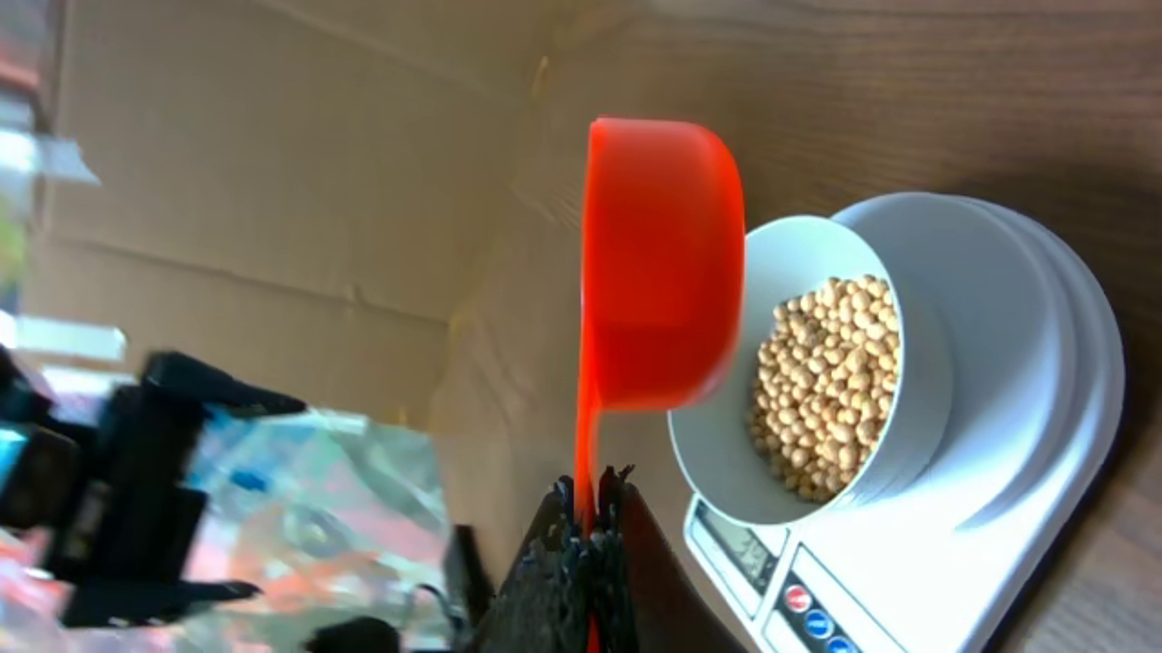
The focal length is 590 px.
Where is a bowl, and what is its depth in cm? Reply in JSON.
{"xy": [805, 251], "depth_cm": 24.2}
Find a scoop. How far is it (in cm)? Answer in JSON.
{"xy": [663, 229], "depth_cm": 9.8}
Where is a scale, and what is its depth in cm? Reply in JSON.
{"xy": [885, 579], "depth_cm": 22.7}
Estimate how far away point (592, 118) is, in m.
0.68
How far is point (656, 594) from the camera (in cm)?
6.2
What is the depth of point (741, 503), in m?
0.23
